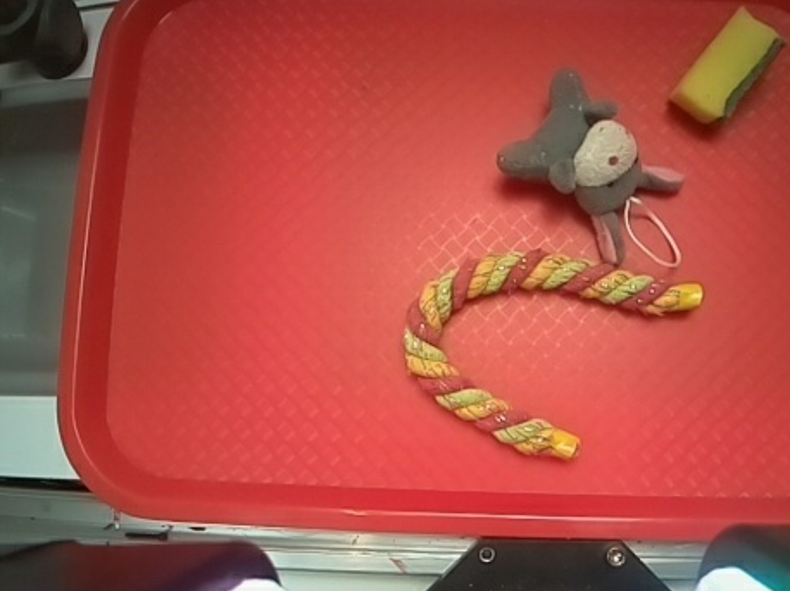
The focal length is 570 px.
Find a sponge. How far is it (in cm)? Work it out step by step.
Pixel: (727, 64)
Edge pixels: (704, 51), (751, 89)
Apparent size = sqrt((751 - 704)^2 + (89 - 51)^2) = 60 px
Real size ≈ 3.2 cm
Depth = focal length * real size / apparent size = 570 * 3.2 / 60 = 30.4 cm
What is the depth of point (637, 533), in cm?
27.3
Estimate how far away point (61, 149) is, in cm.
32.6
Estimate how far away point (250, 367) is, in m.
0.300
